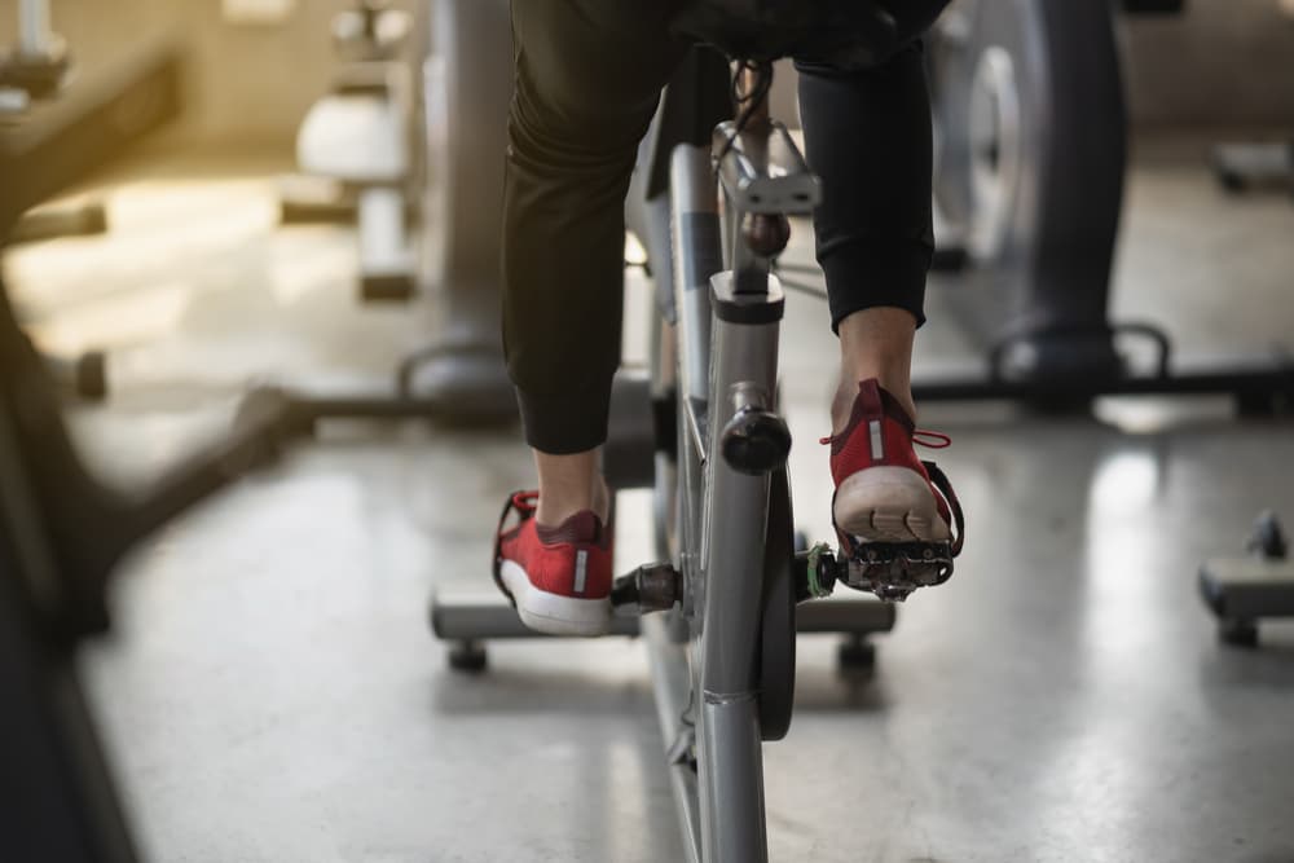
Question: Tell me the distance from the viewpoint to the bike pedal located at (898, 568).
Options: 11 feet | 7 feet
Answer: 7 feet

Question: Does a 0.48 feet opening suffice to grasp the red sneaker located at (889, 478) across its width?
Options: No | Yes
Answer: Yes

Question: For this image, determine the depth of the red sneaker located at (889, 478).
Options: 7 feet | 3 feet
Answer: 7 feet

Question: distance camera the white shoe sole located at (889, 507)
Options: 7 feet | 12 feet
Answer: 7 feet

